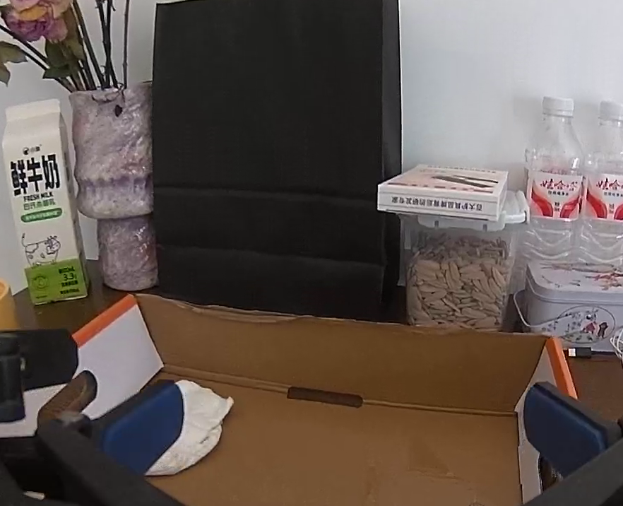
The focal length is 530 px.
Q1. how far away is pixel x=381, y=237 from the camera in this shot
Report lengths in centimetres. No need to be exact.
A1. 49

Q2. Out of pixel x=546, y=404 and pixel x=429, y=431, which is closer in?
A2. pixel x=546, y=404

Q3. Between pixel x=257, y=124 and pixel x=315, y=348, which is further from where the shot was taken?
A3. pixel x=257, y=124

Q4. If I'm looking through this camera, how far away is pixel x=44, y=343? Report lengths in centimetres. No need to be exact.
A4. 14

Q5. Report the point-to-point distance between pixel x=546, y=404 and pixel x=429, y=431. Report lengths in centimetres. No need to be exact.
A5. 26

